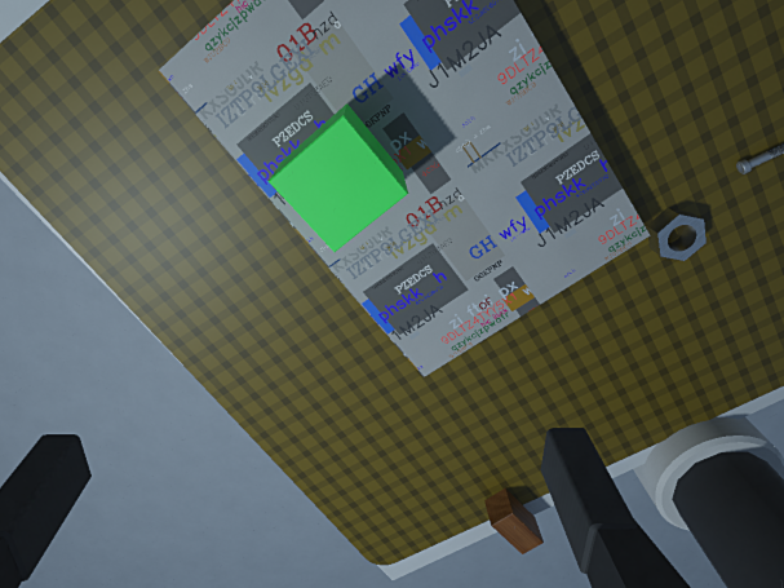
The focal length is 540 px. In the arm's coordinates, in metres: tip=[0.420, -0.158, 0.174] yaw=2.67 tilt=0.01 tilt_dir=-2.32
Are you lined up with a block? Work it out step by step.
Block: pixel (340, 178)
Going straight down, the gripper lands at: (346, 196)
Error right in the picture ≈ -0.001 m
Error up in the picture ≈ 0.007 m
Picture right, in the arm's axes = (cos(yaw), sin(yaw)) = (cos(2.67), sin(2.67)) = (-0.891, 0.454)
Picture up, in the arm's axes = (-sin(yaw), cos(yaw)) = (-0.454, -0.891)
Move = error right × picture right + error up × picture up = -0.001 × (-0.891, 0.454) + 0.007 × (-0.454, -0.891) = (-0.002, -0.007) m
New position = tip + move = (0.420, -0.158) + (-0.002, -0.007) = (0.418, -0.165) m
Length of the move = √((-0.002)² + (-0.007)²) = 0.007 m
Lined up (within 0.02 m)? 0.007 < 0.02, so yes
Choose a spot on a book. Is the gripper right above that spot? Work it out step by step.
Book: pixel (442, 122)
Going straight down, the gripper lands at: (346, 196)
Error right in the picture ≈ 0.048 m
Error up in the picture ≈ 0.025 m
Picture right, in the arm's axes = (cos(yaw), sin(yaw)) = (cos(2.67), sin(2.67)) = (-0.891, 0.454)
Picture up, in the arm's axes = (-sin(yaw), cos(yaw)) = (-0.454, -0.891)
Move = error right × picture right + error up × picture up = 0.048 × (-0.891, 0.454) + 0.025 × (-0.454, -0.891) = (-0.054, 0.000) m
New position = tip + move = (0.420, -0.158) + (-0.054, 0.000) = (0.366, -0.158) m
Length of the move = √((-0.054)² + 0.000²) = 0.054 m
Lined up (within 0.02 m)? 0.054 ≥ 0.02, so no
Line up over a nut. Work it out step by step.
Nut: pixel (683, 242)
Going straight down, the gripper lands at: (346, 196)
Error right in the picture ≈ 0.196 m
Error up in the picture ≈ -0.047 m
Picture right, in the arm's axes = (cos(yaw), sin(yaw)) = (cos(2.67), sin(2.67)) = (-0.891, 0.454)
Picture up, in the arm's axes = (-sin(yaw), cos(yaw)) = (-0.454, -0.891)
Move = error right × picture right + error up × picture up = 0.196 × (-0.891, 0.454) + (-0.047) × (-0.454, -0.891) = (-0.153, 0.131) m
New position = tip + move = (0.420, -0.158) + (-0.153, 0.131) = (0.267, -0.027) m
Length of the move = √((-0.153)² + 0.131²) = 0.201 m
Lined up before the move (within 0.02 m)? 0.201 ≥ 0.02, so no
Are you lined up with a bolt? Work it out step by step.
Bolt: pixel (758, 159)
Going straight down, the gripper lands at: (346, 196)
Error right in the picture ≈ 0.226 m
Error up in the picture ≈ 0.001 m
Picture right, in the arm's axes = (cos(yaw), sin(yaw)) = (cos(2.67), sin(2.67)) = (-0.891, 0.454)
Picture up, in the arm's axes = (-sin(yaw), cos(yaw)) = (-0.454, -0.891)
Move = error right × picture right + error up × picture up = 0.226 × (-0.891, 0.454) + 0.001 × (-0.454, -0.891) = (-0.202, 0.102) m
New position = tip + move = (0.420, -0.158) + (-0.202, 0.102) = (0.218, -0.056) m
Length of the move = √((-0.202)² + 0.102²) = 0.226 m
Lined up (within 0.02 m)? 0.226 ≥ 0.02, so no
